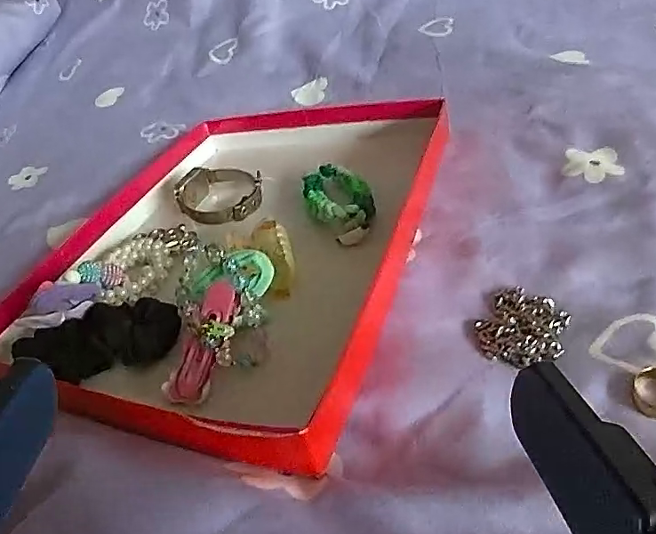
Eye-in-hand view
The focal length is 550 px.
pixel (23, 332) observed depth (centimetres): 27
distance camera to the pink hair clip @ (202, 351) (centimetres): 23
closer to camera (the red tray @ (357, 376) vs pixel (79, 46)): red tray @ (357, 376)
